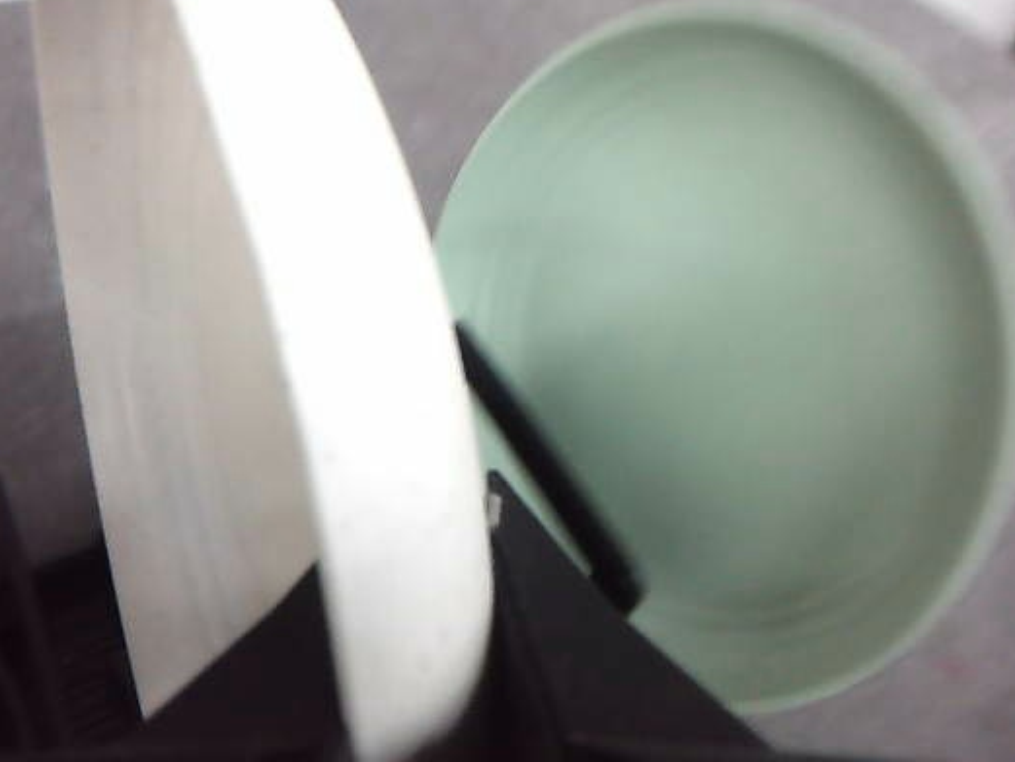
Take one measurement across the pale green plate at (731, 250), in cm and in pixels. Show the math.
Actual size ≈ 18.5 cm
Edge pixels: (599, 31), (936, 613)
Size in the image = √((936 - 599)² + (613 - 31)²) = 673 px
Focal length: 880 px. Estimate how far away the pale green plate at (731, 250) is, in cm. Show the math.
Depth = focal length × actual size / size in the image = 880 × 18.5 / 673 = 24.2 cm
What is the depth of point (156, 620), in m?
0.210
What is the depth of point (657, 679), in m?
0.078
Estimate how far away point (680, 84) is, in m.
0.276
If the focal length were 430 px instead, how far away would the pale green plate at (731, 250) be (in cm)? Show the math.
Depth = focal length × actual size / size in the image = 430 × 18.5 / 673 = 11.8 cm
